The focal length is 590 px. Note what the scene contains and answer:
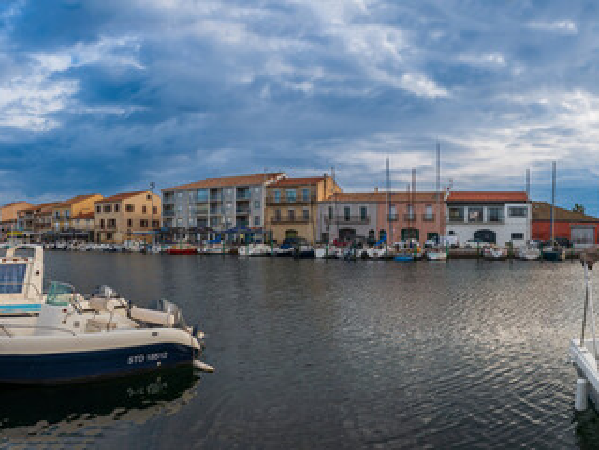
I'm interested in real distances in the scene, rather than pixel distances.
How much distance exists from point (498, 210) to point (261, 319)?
56.5 metres

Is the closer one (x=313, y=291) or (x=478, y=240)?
(x=313, y=291)

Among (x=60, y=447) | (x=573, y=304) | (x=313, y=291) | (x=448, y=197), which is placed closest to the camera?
(x=60, y=447)

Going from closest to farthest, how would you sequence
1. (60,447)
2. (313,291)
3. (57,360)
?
1. (60,447)
2. (57,360)
3. (313,291)

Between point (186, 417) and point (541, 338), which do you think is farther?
point (541, 338)

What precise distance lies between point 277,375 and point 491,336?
7.40m

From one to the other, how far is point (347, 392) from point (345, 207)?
2555 inches

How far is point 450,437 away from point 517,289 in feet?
74.1

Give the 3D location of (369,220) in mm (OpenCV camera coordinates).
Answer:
(9130, -593, 74710)

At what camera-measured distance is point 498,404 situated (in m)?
10.7

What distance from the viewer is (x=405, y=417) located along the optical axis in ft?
32.8

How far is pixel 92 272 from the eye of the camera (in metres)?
45.7

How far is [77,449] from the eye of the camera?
8.67 meters

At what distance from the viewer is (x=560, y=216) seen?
75.6 m

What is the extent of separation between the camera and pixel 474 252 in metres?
62.2

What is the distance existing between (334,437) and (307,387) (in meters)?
2.77

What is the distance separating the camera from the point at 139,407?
411 inches

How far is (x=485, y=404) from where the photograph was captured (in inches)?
421

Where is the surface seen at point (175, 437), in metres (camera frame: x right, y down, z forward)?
(-1.91, 3.30, 9.13)

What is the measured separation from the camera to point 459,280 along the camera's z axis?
118 feet

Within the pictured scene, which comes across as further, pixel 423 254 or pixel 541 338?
pixel 423 254

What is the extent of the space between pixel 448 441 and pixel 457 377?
12.2ft

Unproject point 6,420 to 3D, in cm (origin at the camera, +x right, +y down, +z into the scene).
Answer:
(-477, 320, 968)
